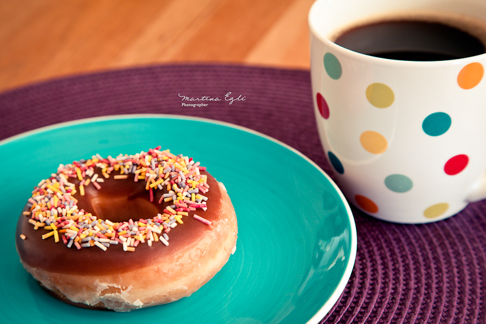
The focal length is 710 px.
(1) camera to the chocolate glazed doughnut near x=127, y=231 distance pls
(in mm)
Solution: 297 millimetres
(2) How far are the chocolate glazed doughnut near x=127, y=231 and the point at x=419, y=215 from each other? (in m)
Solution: 0.139 metres
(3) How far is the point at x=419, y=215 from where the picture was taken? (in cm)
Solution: 33.8 centimetres
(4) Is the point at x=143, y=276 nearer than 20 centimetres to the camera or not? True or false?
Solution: false
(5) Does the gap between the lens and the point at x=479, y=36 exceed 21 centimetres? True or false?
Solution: true
